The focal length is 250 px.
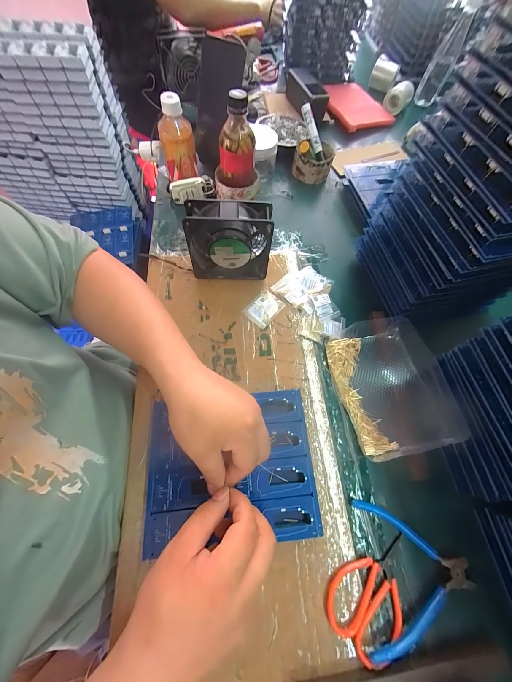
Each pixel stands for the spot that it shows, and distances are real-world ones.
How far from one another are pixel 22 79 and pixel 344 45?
75.3cm

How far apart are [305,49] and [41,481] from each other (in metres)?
1.05

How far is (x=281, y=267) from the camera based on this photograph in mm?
440

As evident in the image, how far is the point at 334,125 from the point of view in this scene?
625mm

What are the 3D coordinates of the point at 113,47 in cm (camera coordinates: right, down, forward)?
(-46.9, -96.6, 81.1)

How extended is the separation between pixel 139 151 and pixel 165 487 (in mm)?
793

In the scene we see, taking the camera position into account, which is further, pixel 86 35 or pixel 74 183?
pixel 74 183

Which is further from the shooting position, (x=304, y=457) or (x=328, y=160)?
(x=328, y=160)

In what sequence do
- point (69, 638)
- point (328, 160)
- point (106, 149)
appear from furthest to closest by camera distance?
1. point (106, 149)
2. point (328, 160)
3. point (69, 638)

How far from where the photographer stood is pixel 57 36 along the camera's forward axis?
499 mm

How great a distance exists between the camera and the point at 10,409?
20.5 centimetres

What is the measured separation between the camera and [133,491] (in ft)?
0.97

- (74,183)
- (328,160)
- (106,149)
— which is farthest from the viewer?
(74,183)

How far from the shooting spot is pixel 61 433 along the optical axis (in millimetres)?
252

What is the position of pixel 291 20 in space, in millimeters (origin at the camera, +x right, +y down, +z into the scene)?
(94, -846, 651)

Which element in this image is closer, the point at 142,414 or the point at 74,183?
the point at 142,414

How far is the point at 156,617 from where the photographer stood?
0.16 m

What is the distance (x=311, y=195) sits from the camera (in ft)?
1.72

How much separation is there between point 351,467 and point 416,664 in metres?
0.18

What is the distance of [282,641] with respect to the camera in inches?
9.83

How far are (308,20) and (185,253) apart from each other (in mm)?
728

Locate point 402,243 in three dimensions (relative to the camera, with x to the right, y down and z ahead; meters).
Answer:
(0.215, -0.143, 0.362)

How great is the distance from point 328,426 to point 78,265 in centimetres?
37.1
